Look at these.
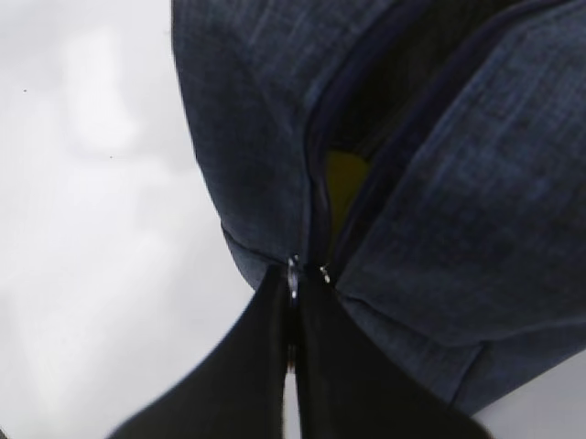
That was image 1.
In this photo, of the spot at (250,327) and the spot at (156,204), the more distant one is the spot at (156,204).
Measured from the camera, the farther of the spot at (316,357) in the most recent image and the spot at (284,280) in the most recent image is the spot at (284,280) in the most recent image.
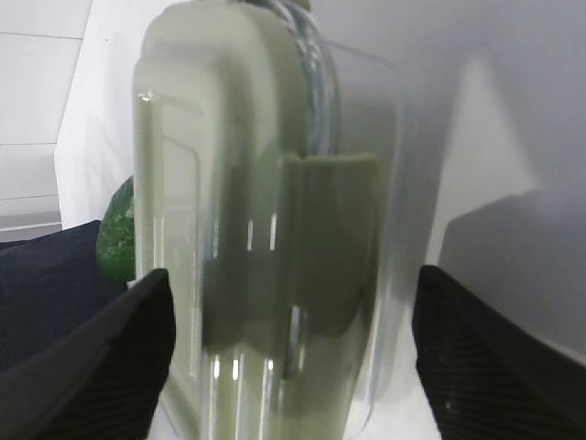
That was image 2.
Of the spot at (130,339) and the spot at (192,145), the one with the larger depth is the spot at (192,145).
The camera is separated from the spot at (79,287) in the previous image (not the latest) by 26.4 centimeters.
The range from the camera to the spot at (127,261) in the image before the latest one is 26.9 centimeters.
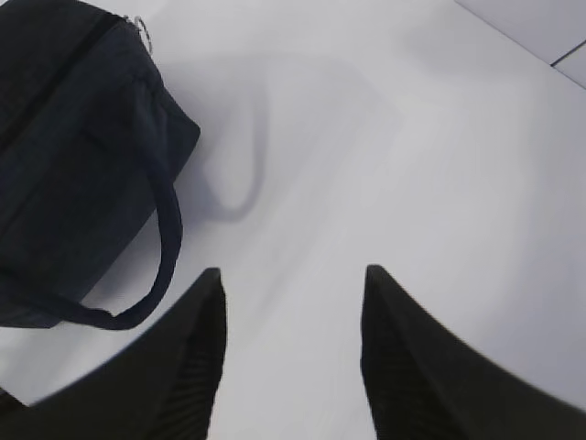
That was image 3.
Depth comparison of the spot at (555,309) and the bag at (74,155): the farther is the spot at (555,309).
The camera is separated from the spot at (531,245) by 46.1 centimeters.
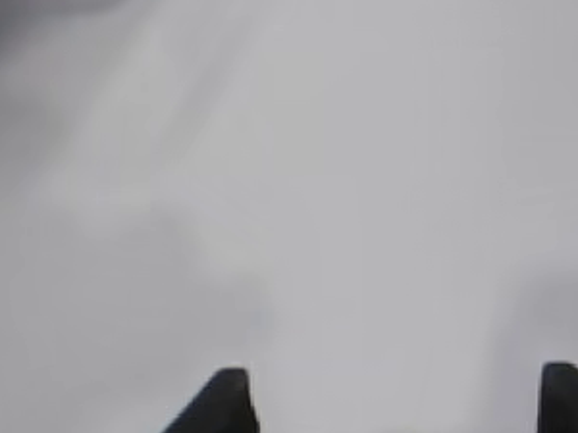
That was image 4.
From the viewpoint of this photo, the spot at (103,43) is 49.2 centimeters away.
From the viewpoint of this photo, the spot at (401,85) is 47.3 centimeters away.
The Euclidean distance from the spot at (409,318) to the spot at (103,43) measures 21.7 centimeters.
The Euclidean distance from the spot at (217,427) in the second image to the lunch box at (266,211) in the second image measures 6.2 centimeters.
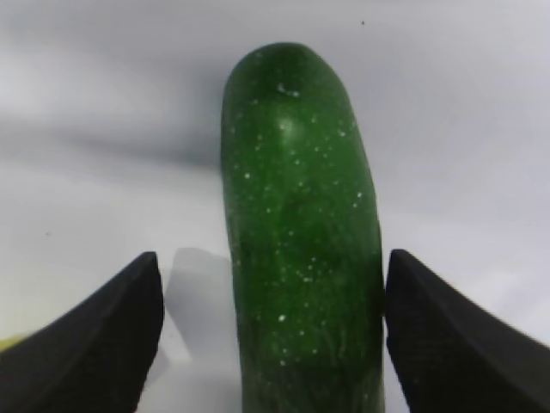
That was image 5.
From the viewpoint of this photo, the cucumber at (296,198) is 9.8 centimeters away.
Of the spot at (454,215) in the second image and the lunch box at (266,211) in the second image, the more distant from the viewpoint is the spot at (454,215) in the second image.
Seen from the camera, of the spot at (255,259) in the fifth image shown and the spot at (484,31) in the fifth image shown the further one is the spot at (484,31) in the fifth image shown.
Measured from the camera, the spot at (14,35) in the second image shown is 52.5 centimeters away.
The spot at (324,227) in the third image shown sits 45.0 centimeters from the camera.
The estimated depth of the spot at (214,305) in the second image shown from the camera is 10.9 centimeters.
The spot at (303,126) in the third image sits 46.3 centimeters from the camera.
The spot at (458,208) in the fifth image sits 16.5 centimeters from the camera.
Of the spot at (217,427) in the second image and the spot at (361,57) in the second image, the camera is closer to the spot at (217,427) in the second image.
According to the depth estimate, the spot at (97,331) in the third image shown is 42.2 centimeters from the camera.
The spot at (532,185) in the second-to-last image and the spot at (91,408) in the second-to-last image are 21.7 centimeters apart.
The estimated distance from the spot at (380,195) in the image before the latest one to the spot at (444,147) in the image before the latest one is 4.3 centimeters.
